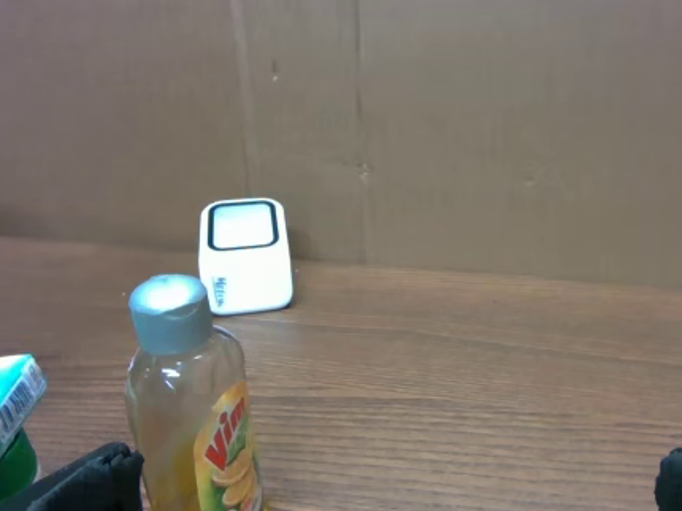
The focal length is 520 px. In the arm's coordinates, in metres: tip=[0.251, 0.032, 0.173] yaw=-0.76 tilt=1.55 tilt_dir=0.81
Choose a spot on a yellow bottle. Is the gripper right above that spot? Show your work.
Yellow bottle: at (189, 419)
Where the gripper would land: below the picture
Error right in the picture ~ -0.098 m
Error up in the picture ~ 0.105 m
Picture right, in the arm's axes = (cos(yaw), sin(yaw)) = (cos(-0.76), sin(-0.76)) = (0.725, -0.689)
Picture up, in the arm's axes = (-sin(yaw), cos(yaw)) = (0.689, 0.725)
Move = error right * picture right + error up * picture up = -0.098 * (0.725, -0.689) + 0.105 * (0.689, 0.725) = (0.001, 0.144) m
New position = tip + move = (0.251, 0.032) + (0.001, 0.144) = (0.252, 0.176) m
Distance to move = sqrt(0.001**2 + 0.144**2) = 0.144 m
Lined up (within 0.02 m)? 0.144 >= 0.02, so no
